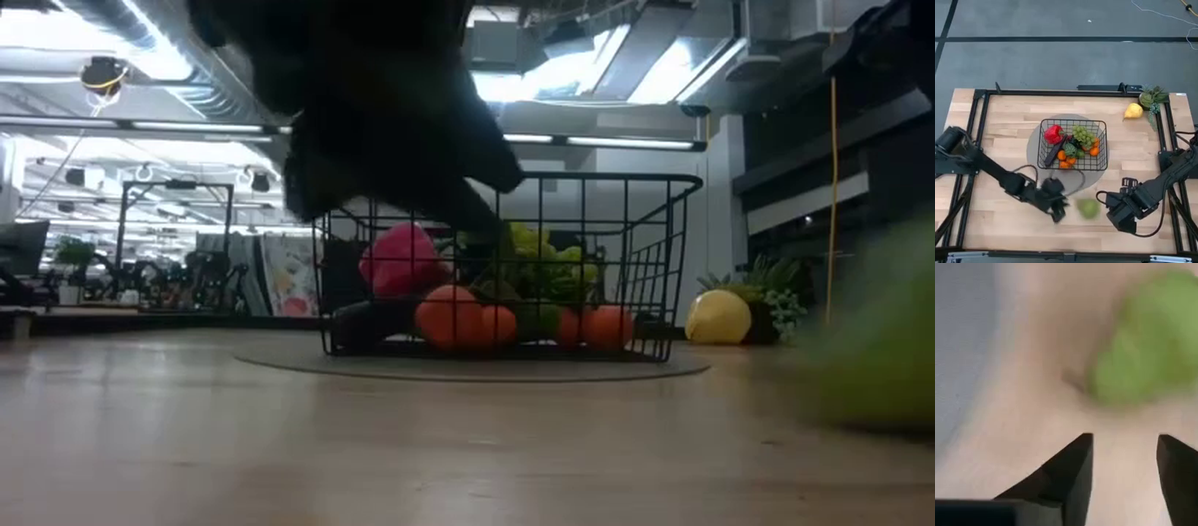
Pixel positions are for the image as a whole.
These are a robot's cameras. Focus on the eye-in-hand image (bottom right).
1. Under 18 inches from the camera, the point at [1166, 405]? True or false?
True
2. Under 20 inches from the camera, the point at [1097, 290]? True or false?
True
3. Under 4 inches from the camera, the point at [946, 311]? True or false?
False
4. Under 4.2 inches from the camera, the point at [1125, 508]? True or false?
False
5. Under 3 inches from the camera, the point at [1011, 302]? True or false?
False
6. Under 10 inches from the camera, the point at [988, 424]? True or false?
True
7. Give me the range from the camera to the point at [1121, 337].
The camera is 8.3 inches from the point at [1121, 337].
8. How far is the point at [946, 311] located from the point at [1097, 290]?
My estimate is 4.4 inches.
